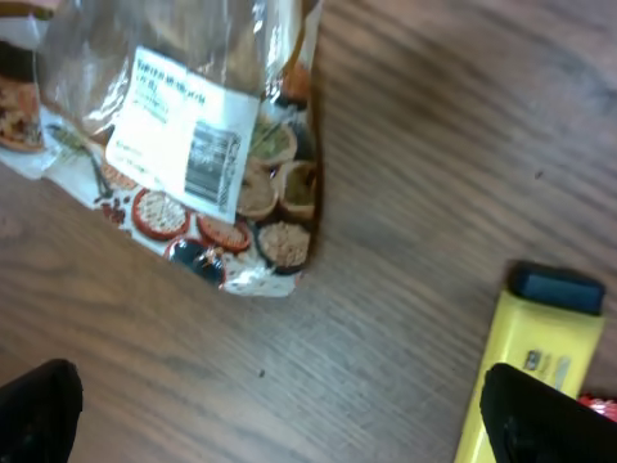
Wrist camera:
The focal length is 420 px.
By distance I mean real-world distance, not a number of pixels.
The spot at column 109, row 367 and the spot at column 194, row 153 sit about 130 mm from each other.
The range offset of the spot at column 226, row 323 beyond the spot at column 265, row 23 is 57 mm.
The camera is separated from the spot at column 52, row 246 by 188 mm.
